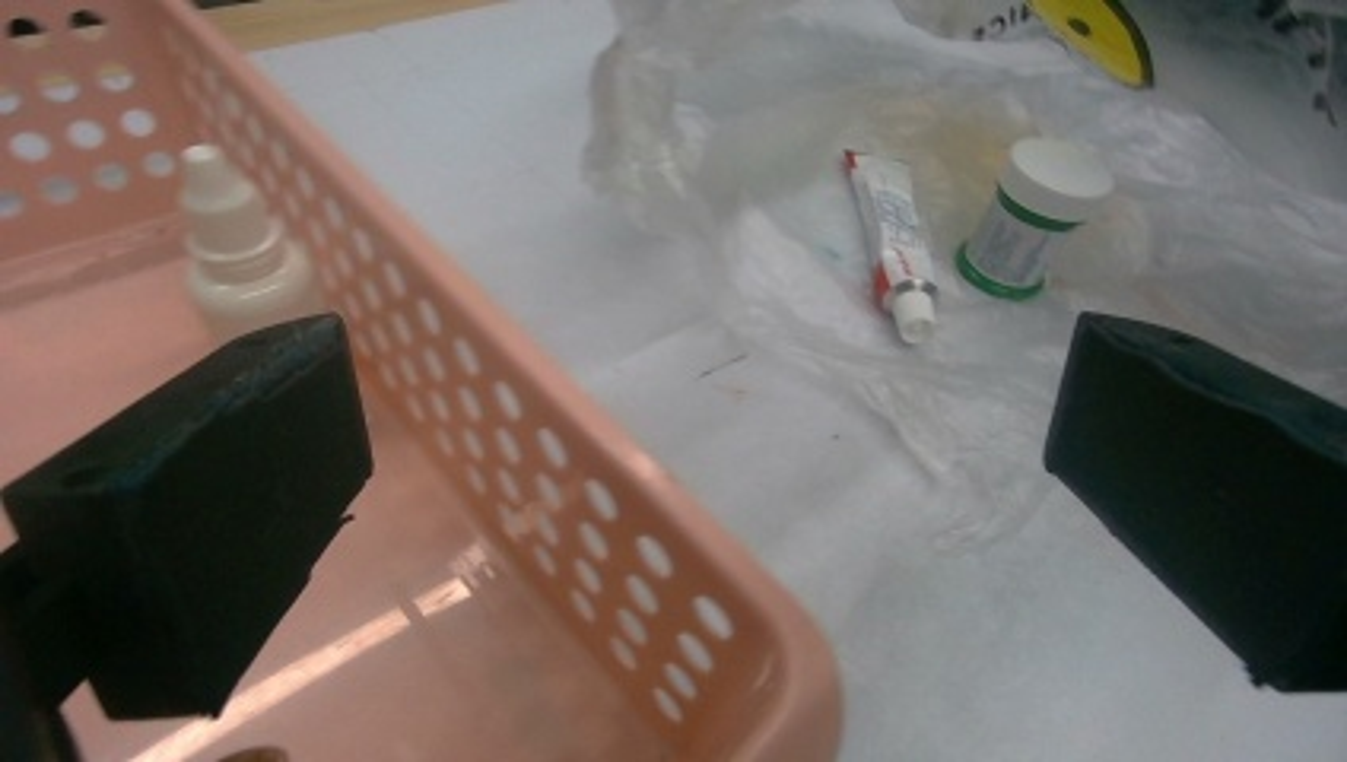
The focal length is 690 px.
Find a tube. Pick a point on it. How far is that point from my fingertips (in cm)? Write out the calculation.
Where the fingertips would meet: at (705, 351), depth ~ 10.8 cm
Tube: at (884, 239), depth ~ 28.9 cm
Ahead = object depth - fingertip depth = 28.9 - 10.8 = 18.1 cm
Right of the fingertips ~ 8.3 cm
Down from the fingertips ~ -5.5 cm
Total distance = sqrt(ahead**2 + right**2 + down**2) = sqrt(18.1**2 + 8.3**2 + (-5.5)**2) = 20.7 cm
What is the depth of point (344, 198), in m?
0.162
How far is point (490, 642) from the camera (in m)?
0.176
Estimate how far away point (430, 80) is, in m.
0.343
